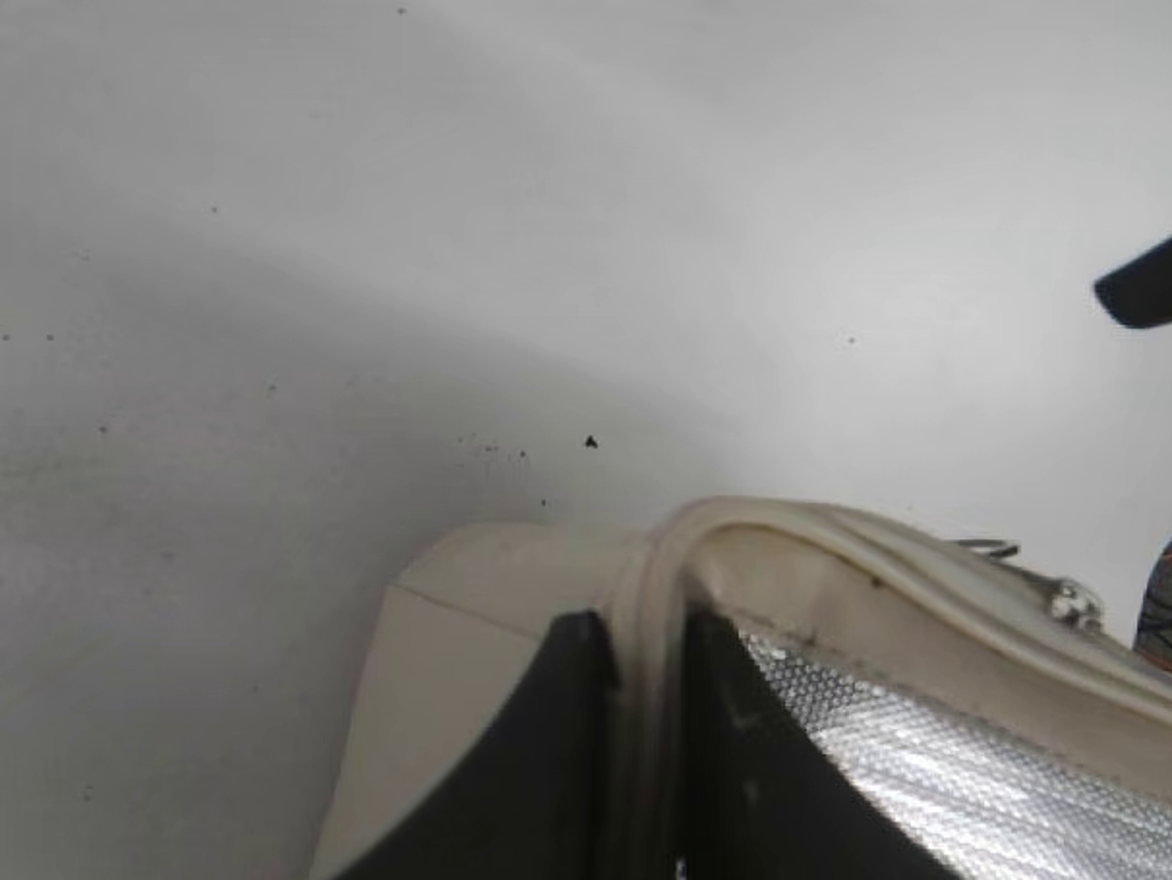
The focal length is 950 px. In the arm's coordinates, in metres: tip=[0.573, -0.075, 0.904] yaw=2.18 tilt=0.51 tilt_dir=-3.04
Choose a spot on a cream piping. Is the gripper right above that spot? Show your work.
Cream piping: at (654, 648)
Spot straight below the gripper: (641, 713)
Error right in the image: about -0.002 m
Error up in the image: about 0.010 m
Image right, in the arm's axes = (cos(yaw), sin(yaw)) = (cos(2.18), sin(2.18)) = (-0.572, 0.820)
Image up, in the arm's axes = (-sin(yaw), cos(yaw)) = (-0.820, -0.572)
Move = error right * image right + error up * image up = -0.002 * (-0.572, 0.820) + 0.010 * (-0.820, -0.572) = (-0.007, -0.007) m
New position = tip + move = (0.573, -0.075) + (-0.007, -0.007) = (0.566, -0.082) m
Distance to move = sqrt((-0.007)^2 + (-0.007)^2) = 0.010 m
Lined up (within 0.02 m)? 0.010 < 0.02, so yes
